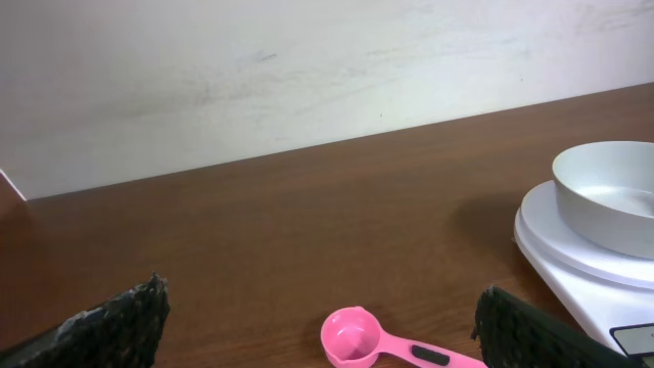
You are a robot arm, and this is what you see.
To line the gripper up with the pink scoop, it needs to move 2.3cm to the right.
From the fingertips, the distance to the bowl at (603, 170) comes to 33.9cm.
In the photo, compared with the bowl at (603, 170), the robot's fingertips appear lower.
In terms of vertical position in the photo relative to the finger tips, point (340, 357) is further down.
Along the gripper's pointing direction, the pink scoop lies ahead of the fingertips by 11.4cm.
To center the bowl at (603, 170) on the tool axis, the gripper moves 25.9cm to the right and 5.1cm down.
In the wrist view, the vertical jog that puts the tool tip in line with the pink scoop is 15.7cm down.
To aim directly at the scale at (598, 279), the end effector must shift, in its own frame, down.
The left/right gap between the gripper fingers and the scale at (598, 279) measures 20.7cm to the right.
